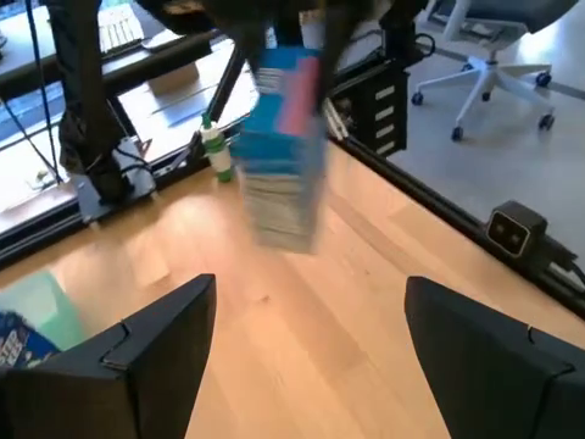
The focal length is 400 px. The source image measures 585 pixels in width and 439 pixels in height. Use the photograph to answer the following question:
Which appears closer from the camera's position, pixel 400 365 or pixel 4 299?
pixel 400 365

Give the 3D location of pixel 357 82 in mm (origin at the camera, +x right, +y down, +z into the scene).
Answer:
(123, -260, 757)

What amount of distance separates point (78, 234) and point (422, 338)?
25.61 inches

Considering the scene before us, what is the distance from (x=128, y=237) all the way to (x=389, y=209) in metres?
0.391

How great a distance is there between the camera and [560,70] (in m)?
2.170

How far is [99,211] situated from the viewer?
2.057 ft

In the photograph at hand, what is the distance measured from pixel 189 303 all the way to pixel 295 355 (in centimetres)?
35.2

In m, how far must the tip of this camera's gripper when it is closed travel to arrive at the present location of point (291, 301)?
0.358

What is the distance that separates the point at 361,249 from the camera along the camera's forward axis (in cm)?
49.7

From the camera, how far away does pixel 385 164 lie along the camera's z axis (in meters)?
0.600

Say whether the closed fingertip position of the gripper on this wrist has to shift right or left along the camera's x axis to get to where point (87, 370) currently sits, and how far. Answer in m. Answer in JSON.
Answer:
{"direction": "left", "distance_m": 0.035}

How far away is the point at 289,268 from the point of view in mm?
495

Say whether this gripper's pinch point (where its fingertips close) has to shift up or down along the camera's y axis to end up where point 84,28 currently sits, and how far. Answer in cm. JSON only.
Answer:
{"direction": "up", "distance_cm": 23.5}

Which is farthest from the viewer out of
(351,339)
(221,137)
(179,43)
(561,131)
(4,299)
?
(561,131)

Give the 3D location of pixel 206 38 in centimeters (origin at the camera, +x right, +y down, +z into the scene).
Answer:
(-22.5, -47.2, 102.0)

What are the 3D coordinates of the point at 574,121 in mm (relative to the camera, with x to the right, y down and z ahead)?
(1281, -446, 1847)

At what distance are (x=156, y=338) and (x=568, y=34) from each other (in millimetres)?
3084

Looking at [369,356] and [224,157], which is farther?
[224,157]

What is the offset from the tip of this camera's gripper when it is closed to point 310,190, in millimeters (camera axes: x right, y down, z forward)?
(4, -35, 97)

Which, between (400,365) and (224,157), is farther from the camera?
(224,157)

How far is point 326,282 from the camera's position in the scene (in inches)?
18.54

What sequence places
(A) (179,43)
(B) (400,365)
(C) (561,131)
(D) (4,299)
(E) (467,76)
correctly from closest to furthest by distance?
(B) (400,365)
(D) (4,299)
(A) (179,43)
(C) (561,131)
(E) (467,76)

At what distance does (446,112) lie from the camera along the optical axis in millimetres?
2079

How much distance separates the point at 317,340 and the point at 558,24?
2.968m

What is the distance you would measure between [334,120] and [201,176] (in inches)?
9.70

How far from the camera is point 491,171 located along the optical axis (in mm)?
1719

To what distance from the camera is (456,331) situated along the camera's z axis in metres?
0.082
